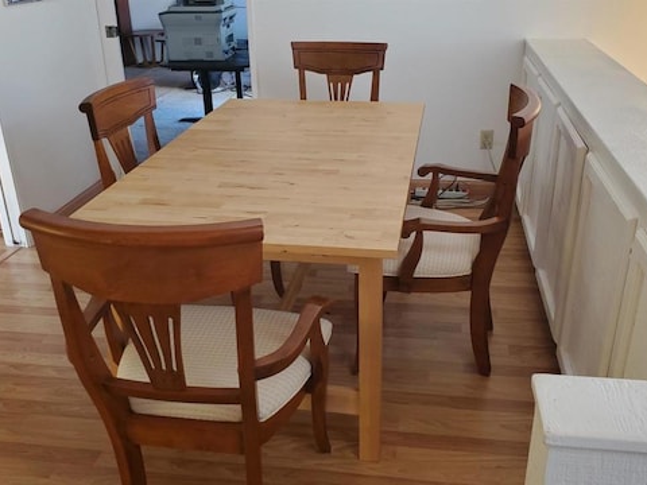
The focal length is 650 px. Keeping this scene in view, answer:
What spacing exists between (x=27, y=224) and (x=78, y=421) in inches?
45.5

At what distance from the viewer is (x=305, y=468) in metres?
1.87

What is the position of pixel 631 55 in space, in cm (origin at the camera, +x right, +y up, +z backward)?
(167, 101, -346)

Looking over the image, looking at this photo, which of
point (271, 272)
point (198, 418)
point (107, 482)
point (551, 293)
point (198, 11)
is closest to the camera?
point (198, 418)

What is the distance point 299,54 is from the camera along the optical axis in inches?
118

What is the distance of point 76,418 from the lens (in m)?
2.11

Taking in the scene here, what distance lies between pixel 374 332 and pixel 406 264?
13.5 inches

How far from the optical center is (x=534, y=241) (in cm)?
280

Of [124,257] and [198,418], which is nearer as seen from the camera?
[124,257]

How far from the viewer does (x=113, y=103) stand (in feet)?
7.20

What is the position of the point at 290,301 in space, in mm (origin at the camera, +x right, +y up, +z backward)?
(-131, -234, -2584)

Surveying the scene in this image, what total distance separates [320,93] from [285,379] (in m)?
2.62

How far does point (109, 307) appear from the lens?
1.50m

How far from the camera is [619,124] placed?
1839mm

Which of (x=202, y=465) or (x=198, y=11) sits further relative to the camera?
(x=198, y=11)

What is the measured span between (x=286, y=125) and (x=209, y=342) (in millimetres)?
1109

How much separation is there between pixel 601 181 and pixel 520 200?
173 cm

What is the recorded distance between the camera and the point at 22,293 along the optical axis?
2.90 metres

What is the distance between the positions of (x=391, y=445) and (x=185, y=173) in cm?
103

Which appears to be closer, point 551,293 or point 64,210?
point 551,293

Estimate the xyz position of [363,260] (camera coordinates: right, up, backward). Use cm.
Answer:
(10, -4, -156)

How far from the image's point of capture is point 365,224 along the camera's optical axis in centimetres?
160

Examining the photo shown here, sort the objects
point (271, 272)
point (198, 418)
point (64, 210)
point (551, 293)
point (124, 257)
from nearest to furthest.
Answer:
point (124, 257) → point (198, 418) → point (551, 293) → point (271, 272) → point (64, 210)
